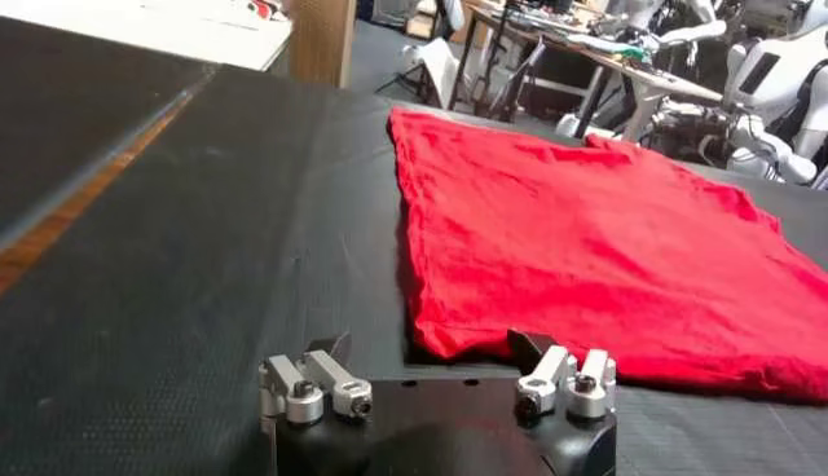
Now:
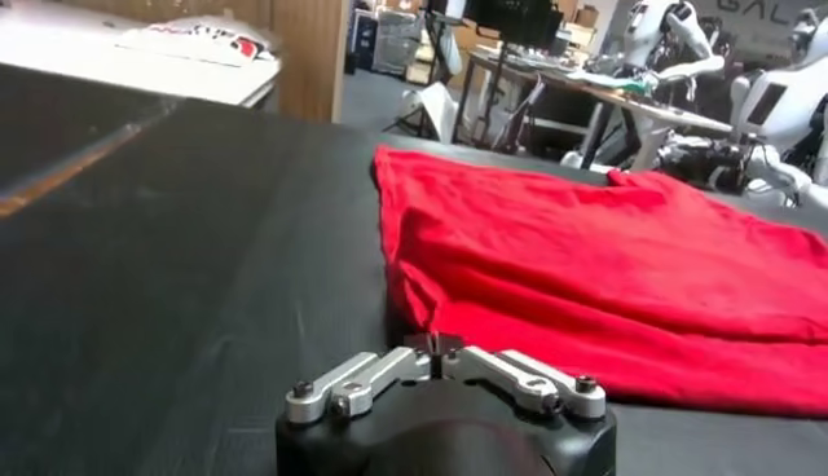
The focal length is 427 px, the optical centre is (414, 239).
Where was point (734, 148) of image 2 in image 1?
[721, 116]
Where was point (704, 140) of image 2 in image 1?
[697, 107]
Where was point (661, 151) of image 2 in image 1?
[655, 118]
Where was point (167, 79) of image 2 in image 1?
[197, 43]
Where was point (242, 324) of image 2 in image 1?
[305, 247]
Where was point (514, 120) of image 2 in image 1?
[514, 81]
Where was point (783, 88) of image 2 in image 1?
[776, 58]
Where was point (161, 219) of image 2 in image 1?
[230, 172]
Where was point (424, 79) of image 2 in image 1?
[426, 33]
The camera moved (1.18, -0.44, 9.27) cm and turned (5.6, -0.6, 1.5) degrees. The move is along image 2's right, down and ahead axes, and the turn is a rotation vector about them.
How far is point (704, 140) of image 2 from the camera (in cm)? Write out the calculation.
In image 1: (697, 107)
Lens distortion: small
Without the rotation = (697, 107) rotated by (-5.6, 0.6, -1.5) degrees = (693, 144)
Shift in x = 693 − 704 = -11 px
Pixels from centre = 693 − 414 = 279 px
Depth = (focal length × move right − pixels from centre × move ahead) / shift = (427 × 1.18 − 279 × 9.27) / (-11) = (503.86 − 2586.33) / (-11) = -2082.47 / (-11) = 189.3 cm
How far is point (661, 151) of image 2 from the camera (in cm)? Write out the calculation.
In image 1: (655, 118)
Lens distortion: small
Without the rotation = (655, 118) rotated by (-5.6, 0.6, -1.5) degrees = (653, 155)
Shift in x = 653 − 661 = -8 px, too small to triangulate
Estimated depth ≈ 202.2 cm
